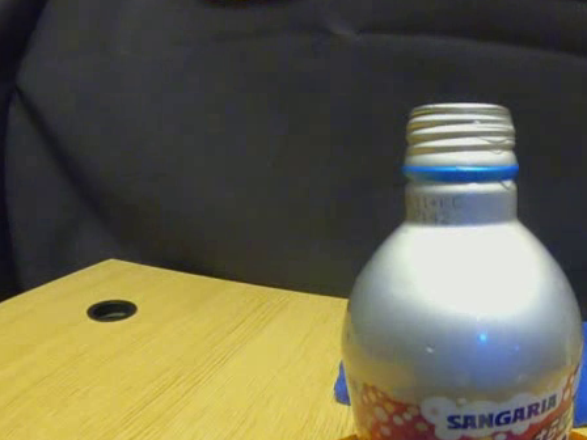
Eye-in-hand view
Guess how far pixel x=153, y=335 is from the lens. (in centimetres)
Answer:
Estimated at 35.8 cm.
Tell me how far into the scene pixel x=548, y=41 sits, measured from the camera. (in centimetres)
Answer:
Its depth is about 29.3 cm.
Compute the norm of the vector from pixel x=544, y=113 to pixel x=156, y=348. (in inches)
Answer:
I get 16.1 in.
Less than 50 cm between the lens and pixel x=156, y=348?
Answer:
Yes
